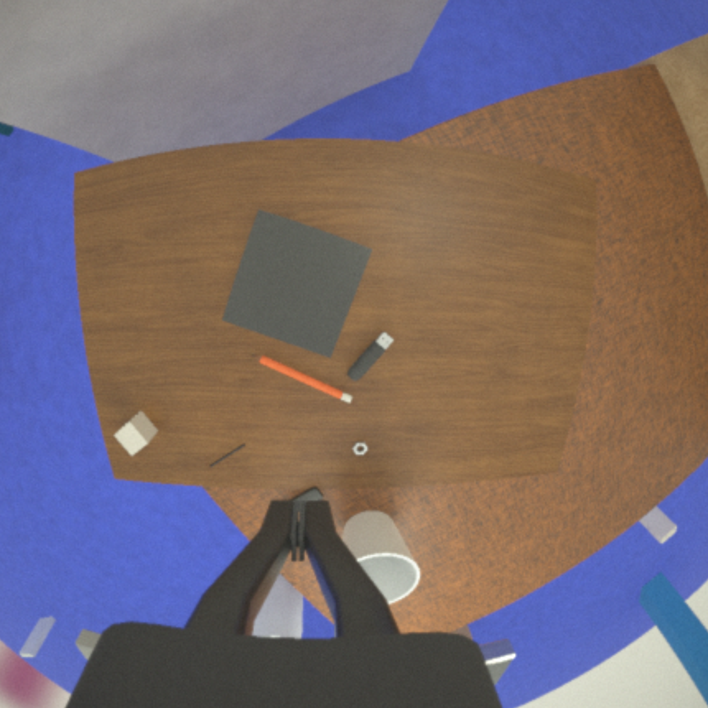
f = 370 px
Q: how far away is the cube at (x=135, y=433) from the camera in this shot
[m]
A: 0.320
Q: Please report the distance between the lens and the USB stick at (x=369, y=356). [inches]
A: 13.5
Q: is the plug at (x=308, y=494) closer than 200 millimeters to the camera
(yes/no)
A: No
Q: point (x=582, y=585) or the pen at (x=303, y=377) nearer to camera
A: pen at (x=303, y=377)
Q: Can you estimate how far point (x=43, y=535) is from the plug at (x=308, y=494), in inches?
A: 78.7
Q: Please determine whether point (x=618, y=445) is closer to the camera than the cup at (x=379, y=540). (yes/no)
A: No
